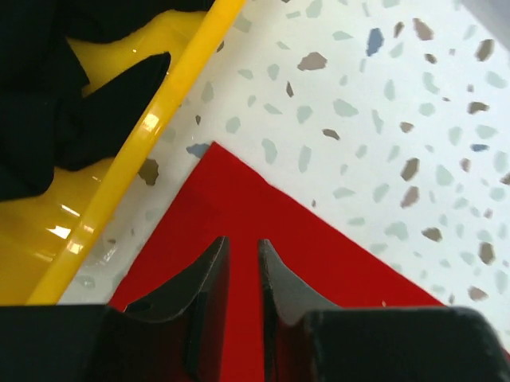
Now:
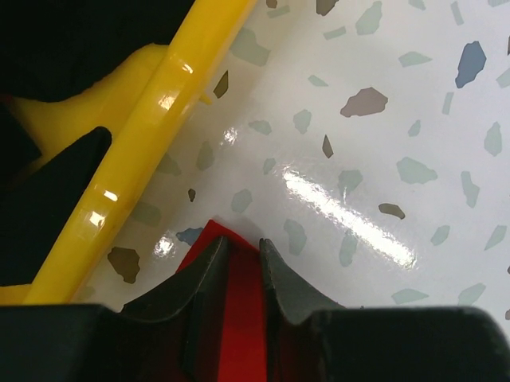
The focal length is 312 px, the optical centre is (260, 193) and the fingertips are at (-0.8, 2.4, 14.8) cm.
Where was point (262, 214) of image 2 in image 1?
[247, 135]
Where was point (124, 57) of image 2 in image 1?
[153, 16]
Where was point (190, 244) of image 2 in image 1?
[197, 156]
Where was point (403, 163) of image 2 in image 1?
[337, 102]
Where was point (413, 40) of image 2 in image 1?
[341, 23]
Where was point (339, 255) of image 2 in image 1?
[298, 164]
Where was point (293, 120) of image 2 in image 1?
[267, 70]
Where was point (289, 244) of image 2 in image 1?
[265, 156]
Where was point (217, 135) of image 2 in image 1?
[216, 78]
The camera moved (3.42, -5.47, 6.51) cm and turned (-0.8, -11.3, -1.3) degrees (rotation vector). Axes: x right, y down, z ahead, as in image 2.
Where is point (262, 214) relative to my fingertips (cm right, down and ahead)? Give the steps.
Match in image 1: (247, 135)
Lens distortion: small
Without the rotation = (247, 135) rotated by (0.8, 11.3, 1.3) degrees = (310, 130)
Parallax in y = 130 - 214 = -84 px
Pixels from centre = 130 - 193 = -63 px
Depth = (focal length * move down - pixels from centre * move ahead) / parallax = (312 * (-5.47) - (-63) * 6.51) / (-84) = (-1706.64 - (-410.13)) / (-84) = -1296.51 / (-84) = 15.4 cm
Right of the camera = (x - centre x) * depth / focal length = (262 - 260) * 15.4 / 312 = 0.1 cm
Down from the camera = (y - centre y) * depth / focal length = (214 - 193) * 15.4 / 312 = 1.0 cm
From the fingertips = (right, down, depth) - fingertips = (0.1, 1.0, 15.4) - (-0.8, 2.4, 14.8) = (0.9, -1.4, 0.6) cm
Is that point where the fingertips would close? maybe
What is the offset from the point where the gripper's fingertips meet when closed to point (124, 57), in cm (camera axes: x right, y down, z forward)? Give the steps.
Match in image 1: (153, 16)
Lens distortion: small
Without the rotation = (153, 16) rotated by (0.8, 11.3, 1.3) degrees = (222, 17)
Parallax in x = 222 - 124 = 98 px
Pixels from centre = 222 - 260 = -38 px
Depth = (focal length * move right - pixels from centre * move ahead) / parallax = (312 * 3.42 - (-38) * 6.51) / 98 = (1067.04 - (-247.38)) / 98 = 1314.42 / 98 = 13.4 cm
Right of the camera = (x - centre x) * depth / focal length = (124 - 260) * 13.4 / 312 = -5.8 cm
Down from the camera = (y - centre y) * depth / focal length = (57 - 193) * 13.4 / 312 = -5.8 cm
From the fingertips = (right, down, depth) - fingertips = (-5.8, -5.8, 13.4) - (-0.8, 2.4, 14.8) = (-5.0, -8.2, -1.4) cm
Is that point where the fingertips would close? no
